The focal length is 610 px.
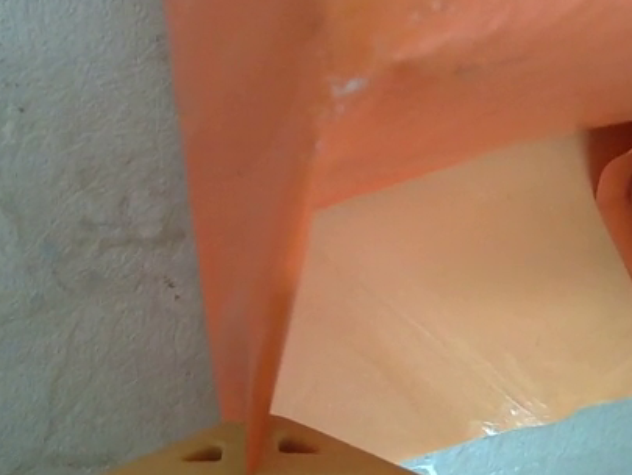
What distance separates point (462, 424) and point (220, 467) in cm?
6.8

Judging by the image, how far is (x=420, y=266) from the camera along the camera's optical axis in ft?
0.40

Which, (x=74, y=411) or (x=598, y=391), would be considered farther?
(x=598, y=391)

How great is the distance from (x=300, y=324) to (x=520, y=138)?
0.06 m

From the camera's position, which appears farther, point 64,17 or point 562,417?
point 562,417

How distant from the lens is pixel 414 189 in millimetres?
121

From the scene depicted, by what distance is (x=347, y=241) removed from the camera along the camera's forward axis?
0.12 metres

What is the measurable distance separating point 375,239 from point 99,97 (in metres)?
0.06

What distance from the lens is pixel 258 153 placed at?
0.10m

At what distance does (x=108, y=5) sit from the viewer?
0.10 m

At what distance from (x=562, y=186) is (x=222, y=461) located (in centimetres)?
9.1

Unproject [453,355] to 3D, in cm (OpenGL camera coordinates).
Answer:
(2.7, -2.3, -12.6)

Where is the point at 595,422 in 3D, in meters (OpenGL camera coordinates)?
(0.060, -0.040, -0.141)

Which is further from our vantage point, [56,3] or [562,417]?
[562,417]

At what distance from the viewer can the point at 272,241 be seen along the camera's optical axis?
0.345 feet

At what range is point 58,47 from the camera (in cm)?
9.7

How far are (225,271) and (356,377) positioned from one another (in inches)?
1.32

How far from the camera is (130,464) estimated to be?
0.245ft

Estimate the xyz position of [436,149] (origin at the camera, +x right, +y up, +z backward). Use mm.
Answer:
(22, 16, -116)

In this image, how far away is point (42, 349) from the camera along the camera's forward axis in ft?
0.33

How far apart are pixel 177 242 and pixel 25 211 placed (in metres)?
0.03
